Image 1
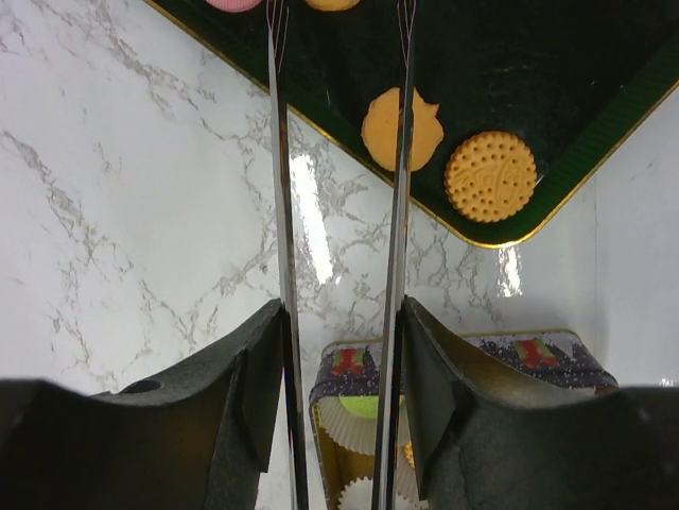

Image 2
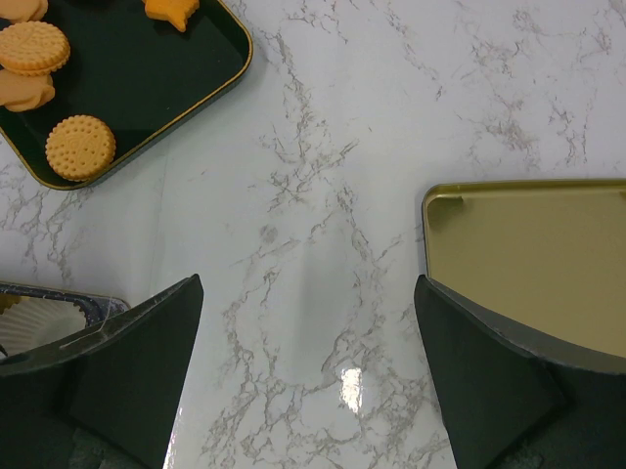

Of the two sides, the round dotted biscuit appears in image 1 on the right.
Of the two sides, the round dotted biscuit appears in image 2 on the left.
